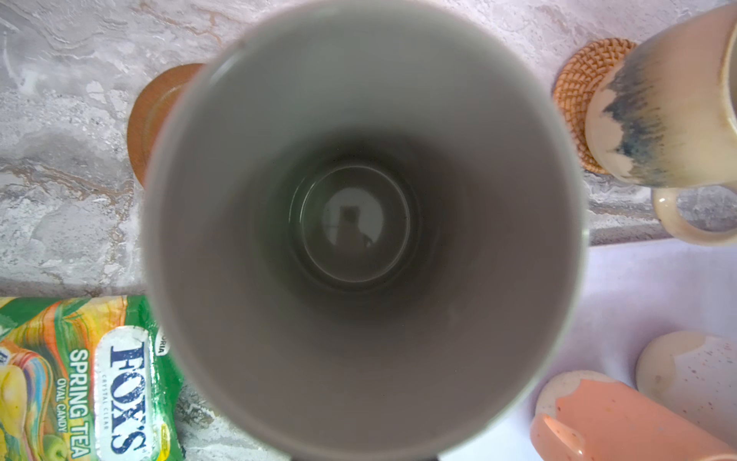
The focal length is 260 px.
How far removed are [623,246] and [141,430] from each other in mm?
419

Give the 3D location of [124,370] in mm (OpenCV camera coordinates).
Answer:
(-173, 97, 185)

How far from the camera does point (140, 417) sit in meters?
0.190

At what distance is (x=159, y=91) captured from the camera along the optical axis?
0.189 metres

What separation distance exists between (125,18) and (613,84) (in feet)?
1.176

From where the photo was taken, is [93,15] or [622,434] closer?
[622,434]

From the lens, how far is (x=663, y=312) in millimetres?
240

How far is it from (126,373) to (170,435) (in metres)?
0.055

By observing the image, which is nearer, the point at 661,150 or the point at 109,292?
the point at 661,150

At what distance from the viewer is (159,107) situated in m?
0.190

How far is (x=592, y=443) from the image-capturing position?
0.173 meters

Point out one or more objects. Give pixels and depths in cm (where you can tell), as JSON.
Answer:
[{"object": "brown disc coaster", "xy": [154, 119], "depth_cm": 19.0}, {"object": "dark grey-green mug", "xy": [359, 223]}]

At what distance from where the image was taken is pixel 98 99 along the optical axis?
19.6 centimetres

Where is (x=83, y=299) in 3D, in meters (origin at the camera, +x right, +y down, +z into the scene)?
(-0.209, 0.051, 0.190)

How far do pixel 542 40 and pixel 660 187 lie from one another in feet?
0.465

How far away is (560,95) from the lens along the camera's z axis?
22.2 centimetres

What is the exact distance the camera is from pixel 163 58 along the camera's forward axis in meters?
0.198

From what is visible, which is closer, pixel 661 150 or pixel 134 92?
pixel 661 150
